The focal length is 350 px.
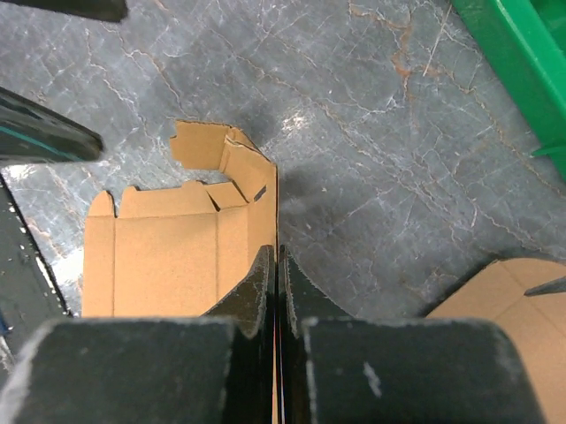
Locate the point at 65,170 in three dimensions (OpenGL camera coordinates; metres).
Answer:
(-0.166, 0.032, -0.263)

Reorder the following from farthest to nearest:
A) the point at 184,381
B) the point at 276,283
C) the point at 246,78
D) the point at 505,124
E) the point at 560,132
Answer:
the point at 246,78, the point at 505,124, the point at 560,132, the point at 276,283, the point at 184,381

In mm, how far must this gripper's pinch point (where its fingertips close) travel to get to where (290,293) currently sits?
56

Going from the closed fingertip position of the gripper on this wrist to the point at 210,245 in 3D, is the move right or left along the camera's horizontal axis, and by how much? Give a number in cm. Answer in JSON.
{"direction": "left", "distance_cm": 4.6}

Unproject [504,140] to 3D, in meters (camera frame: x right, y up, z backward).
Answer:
(0.132, 0.043, -0.203)

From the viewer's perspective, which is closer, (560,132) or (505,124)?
(560,132)

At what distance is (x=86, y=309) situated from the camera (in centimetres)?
26.0

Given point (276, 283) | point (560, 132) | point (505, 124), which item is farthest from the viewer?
point (505, 124)

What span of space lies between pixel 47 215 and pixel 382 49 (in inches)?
10.77

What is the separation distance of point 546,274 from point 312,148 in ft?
0.497

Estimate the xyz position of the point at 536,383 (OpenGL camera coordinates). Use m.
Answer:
(0.152, -0.102, -0.204)

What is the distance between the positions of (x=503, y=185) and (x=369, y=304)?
0.109m

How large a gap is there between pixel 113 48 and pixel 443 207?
0.836ft

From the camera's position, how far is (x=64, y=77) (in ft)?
0.853

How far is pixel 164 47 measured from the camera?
0.243 metres

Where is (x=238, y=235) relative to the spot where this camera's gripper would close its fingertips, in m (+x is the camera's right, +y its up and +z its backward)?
(-0.027, 0.003, -0.083)

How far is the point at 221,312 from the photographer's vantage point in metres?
0.082

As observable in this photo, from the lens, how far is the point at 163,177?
0.248 metres

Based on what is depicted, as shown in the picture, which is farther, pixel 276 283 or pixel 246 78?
pixel 246 78

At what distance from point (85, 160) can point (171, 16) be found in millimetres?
175

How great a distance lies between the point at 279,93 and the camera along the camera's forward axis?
22.8 centimetres

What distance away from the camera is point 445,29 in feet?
0.678

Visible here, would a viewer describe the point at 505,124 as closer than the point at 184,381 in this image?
No

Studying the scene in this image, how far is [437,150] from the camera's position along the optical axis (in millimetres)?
211

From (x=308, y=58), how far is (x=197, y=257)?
0.152m

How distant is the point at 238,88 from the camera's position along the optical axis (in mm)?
234

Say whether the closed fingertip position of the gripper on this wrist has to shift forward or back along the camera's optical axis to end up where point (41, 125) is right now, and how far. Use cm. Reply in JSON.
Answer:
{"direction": "back", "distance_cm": 4.9}
